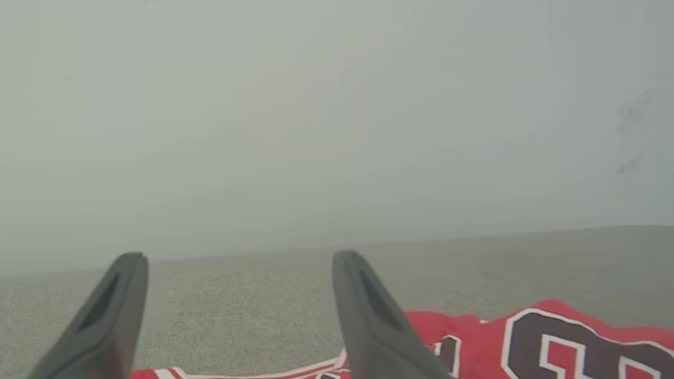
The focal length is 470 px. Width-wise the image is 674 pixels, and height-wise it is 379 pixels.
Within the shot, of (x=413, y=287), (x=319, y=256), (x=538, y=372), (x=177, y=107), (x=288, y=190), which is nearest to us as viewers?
(x=538, y=372)

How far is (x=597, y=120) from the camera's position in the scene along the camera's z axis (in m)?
0.806

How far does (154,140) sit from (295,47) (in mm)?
214

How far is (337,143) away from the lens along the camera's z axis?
669 mm

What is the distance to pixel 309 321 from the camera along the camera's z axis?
1.197 feet

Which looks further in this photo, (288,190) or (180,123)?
(288,190)

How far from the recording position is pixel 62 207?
568mm

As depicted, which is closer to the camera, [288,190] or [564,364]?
[564,364]

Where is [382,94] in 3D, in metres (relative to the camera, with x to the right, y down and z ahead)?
(0.058, -0.128, 0.668)

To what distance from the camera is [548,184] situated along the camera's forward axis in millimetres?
821

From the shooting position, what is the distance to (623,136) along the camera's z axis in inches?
32.98

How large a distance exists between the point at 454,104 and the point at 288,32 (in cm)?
26.3

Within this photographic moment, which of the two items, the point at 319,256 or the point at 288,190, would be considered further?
the point at 288,190

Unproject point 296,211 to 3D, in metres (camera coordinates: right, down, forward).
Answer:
(-0.061, 0.033, 0.683)

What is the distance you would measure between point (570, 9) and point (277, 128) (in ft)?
1.447

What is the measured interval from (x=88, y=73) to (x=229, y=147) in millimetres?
195

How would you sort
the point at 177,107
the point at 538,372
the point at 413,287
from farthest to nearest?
the point at 177,107, the point at 413,287, the point at 538,372

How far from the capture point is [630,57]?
78.4 centimetres

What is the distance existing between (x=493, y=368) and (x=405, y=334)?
16.5cm

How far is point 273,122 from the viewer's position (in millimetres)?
627

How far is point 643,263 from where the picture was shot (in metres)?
0.532

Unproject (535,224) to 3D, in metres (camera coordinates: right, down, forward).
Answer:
(0.327, 0.061, 0.842)

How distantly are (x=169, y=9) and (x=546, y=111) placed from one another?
560 mm
